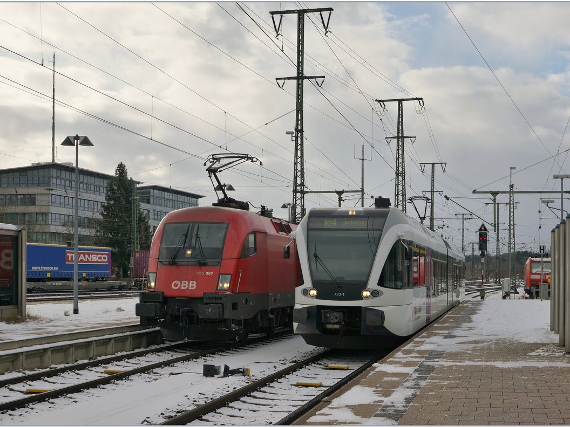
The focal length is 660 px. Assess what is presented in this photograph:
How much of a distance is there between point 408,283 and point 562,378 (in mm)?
5270

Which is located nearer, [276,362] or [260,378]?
[260,378]

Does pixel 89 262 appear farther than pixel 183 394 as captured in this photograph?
Yes

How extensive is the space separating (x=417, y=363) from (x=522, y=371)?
173 centimetres

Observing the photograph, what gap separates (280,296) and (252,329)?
1.61 metres

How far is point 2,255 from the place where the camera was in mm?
19588

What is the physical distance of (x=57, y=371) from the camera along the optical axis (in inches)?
466

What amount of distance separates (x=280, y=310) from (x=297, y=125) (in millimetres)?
9175

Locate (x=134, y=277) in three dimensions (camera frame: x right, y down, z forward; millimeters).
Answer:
(-11887, 5062, 52264)

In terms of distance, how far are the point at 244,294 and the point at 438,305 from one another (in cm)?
868

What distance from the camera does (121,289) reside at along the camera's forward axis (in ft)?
172

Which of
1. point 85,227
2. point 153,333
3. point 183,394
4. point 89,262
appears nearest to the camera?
point 183,394

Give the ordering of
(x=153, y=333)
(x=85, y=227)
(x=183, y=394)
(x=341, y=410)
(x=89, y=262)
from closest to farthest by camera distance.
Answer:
(x=341, y=410), (x=183, y=394), (x=153, y=333), (x=89, y=262), (x=85, y=227)

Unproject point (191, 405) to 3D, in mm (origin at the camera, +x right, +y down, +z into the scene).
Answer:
(-1311, 2703, 9287)

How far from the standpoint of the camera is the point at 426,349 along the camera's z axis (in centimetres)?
1325

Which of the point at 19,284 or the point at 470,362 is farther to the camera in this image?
the point at 19,284

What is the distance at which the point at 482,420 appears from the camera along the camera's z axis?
23.3 ft

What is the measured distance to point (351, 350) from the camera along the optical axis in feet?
52.9

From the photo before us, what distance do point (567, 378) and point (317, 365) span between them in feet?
16.6

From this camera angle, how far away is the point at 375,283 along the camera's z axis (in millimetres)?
13548

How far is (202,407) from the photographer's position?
8.66 meters

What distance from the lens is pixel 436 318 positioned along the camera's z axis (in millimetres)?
22128

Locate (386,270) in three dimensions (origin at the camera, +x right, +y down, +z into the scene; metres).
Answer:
(2.13, 1.20, 13.71)
